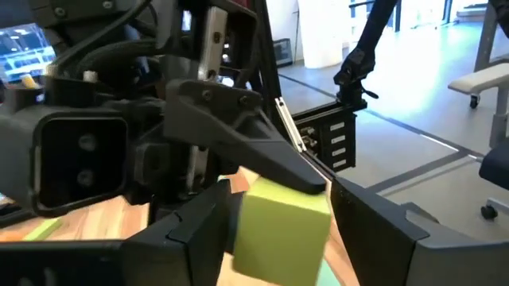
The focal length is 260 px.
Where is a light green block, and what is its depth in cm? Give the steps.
Pixel: (283, 226)
Edge pixels: (238, 224), (324, 244)
Apparent size = sqrt((324 - 238)**2 + (244 - 224)**2) = 88 px
True size ~ 2.8 cm
Distance from the camera = focal length * true size / apparent size = 260 * 2.8 / 88 = 8.3 cm
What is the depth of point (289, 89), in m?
4.029
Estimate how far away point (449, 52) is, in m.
3.931
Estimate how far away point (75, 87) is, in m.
0.122
